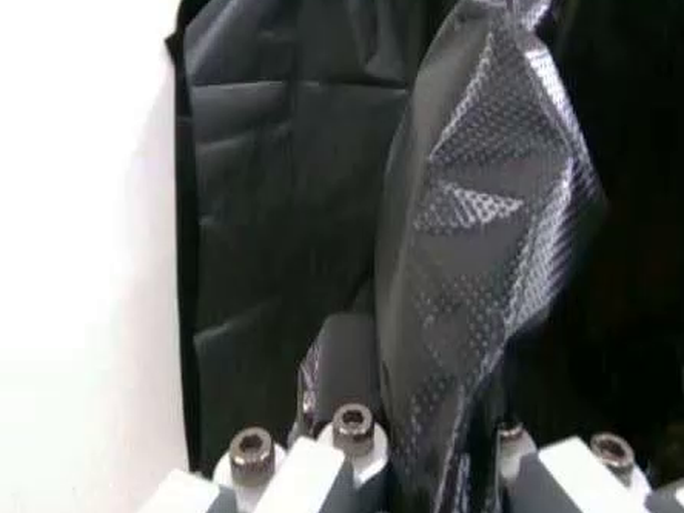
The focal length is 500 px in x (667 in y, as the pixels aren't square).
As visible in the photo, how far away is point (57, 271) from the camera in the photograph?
1.084 ft

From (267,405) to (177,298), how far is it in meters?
0.089

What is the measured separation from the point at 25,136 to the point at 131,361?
13.2cm

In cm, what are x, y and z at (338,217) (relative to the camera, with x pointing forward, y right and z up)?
(35.5, -0.3, 2.0)

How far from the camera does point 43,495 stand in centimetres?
36.4

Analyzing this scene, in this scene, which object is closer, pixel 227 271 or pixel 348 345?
pixel 348 345

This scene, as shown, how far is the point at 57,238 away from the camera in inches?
12.80

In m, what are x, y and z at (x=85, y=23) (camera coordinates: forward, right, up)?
(0.303, -0.151, 0.102)

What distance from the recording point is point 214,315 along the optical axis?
1.090 ft

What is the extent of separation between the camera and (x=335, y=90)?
334mm

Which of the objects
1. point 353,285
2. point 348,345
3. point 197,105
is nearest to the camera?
point 348,345

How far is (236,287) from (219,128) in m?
0.079

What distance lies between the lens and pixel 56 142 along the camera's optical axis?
31.2 centimetres

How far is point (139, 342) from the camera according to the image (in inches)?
14.39

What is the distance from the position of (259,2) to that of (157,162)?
0.106 m

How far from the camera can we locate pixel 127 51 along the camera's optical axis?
1.037 feet

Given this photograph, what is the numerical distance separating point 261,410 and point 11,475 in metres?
0.177

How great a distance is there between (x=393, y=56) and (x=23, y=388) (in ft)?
0.998

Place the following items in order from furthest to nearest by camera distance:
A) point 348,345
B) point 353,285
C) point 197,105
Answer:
point 353,285
point 197,105
point 348,345

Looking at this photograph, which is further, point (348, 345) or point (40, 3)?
point (40, 3)

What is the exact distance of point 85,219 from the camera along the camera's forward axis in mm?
329

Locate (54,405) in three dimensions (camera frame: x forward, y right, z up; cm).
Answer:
(35.1, -20.3, -7.9)
